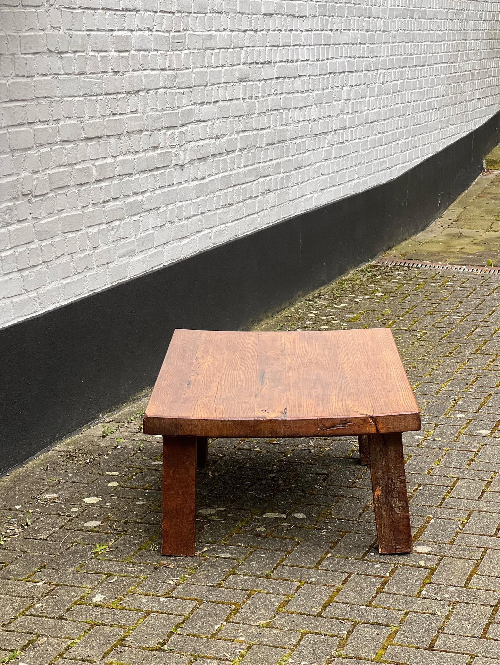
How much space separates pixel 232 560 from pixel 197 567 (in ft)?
0.49

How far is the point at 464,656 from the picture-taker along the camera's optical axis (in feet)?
10.1

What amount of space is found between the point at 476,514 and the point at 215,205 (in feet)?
10.4

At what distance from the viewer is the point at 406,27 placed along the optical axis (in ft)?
32.4

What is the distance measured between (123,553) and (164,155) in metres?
2.81

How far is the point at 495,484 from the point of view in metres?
4.43

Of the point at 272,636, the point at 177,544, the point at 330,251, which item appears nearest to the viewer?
the point at 272,636

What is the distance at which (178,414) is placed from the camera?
362 cm

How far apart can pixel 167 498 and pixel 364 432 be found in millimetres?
846

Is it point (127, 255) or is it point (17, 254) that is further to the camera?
point (127, 255)

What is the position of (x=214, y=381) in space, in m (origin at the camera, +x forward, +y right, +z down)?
(4.04, -0.16, 0.21)

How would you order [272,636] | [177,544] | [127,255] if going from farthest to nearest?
[127,255] → [177,544] → [272,636]

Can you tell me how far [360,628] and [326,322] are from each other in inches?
165

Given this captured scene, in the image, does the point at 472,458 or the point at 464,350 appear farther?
the point at 464,350

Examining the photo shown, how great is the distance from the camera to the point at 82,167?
500 cm

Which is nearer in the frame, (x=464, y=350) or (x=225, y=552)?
(x=225, y=552)

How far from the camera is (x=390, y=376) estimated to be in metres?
4.05

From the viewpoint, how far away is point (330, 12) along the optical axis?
8070 mm

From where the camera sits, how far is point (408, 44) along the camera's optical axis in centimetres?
1002

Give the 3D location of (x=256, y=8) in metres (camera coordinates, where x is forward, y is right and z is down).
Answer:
(6.82, 0.05, -2.40)

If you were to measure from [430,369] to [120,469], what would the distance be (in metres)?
2.40

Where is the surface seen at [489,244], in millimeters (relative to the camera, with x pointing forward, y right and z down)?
(10023, 2601, -960)

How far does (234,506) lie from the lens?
14.0ft
